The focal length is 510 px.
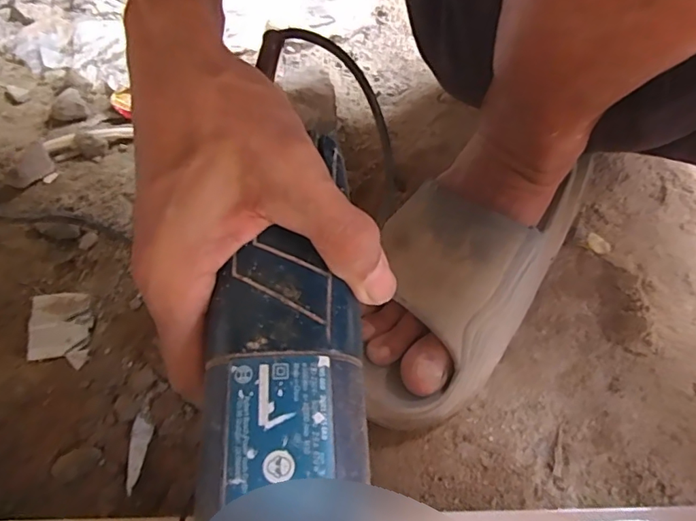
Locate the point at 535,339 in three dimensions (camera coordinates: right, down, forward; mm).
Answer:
(138, 60, 383)

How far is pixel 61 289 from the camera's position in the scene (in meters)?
0.40

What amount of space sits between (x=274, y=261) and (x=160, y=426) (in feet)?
0.68

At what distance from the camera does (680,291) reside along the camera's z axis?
407 millimetres

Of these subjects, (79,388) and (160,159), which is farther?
(79,388)

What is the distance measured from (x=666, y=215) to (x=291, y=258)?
0.39 metres

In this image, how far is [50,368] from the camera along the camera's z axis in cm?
35.9

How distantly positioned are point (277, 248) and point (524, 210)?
0.712ft

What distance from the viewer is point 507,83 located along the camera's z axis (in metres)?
0.30

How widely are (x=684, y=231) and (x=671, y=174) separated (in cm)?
6.4

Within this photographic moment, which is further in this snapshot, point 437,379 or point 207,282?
point 437,379

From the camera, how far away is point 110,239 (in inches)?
17.15

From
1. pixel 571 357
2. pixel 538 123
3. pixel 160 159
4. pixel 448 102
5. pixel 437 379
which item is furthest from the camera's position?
pixel 448 102

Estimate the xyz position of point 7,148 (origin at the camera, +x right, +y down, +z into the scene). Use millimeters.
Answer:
(-323, -105, 485)

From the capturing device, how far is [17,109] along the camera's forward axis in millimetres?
515

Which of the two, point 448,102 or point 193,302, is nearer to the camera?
point 193,302

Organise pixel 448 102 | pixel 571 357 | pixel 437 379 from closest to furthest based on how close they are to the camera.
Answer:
pixel 437 379
pixel 571 357
pixel 448 102

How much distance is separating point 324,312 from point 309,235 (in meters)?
0.03

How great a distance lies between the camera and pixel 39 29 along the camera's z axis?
59.4 cm

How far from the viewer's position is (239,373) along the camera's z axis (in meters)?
0.18

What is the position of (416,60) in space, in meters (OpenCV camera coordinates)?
(0.076, -0.225, 0.594)

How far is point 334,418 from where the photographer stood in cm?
17.5

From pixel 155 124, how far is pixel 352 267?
91 millimetres
